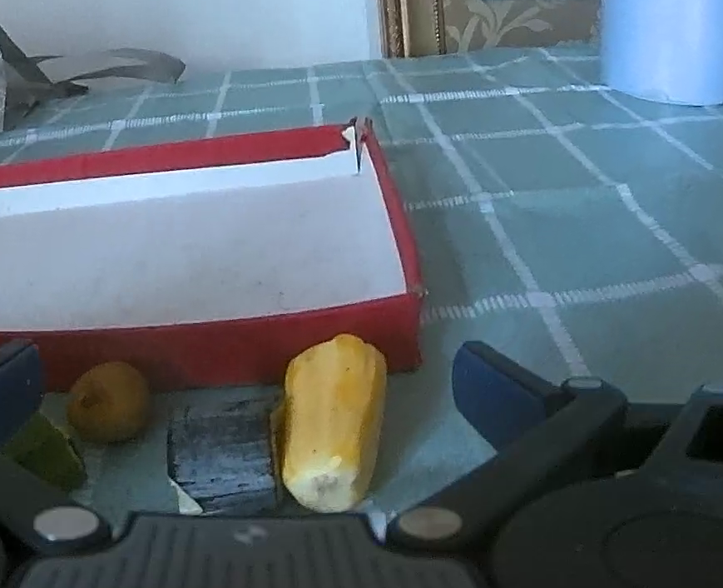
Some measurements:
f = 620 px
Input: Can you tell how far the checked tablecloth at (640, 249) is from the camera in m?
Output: 0.297 meters.
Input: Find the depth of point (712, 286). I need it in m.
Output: 0.264 meters.
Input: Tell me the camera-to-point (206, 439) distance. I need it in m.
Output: 0.166 meters.
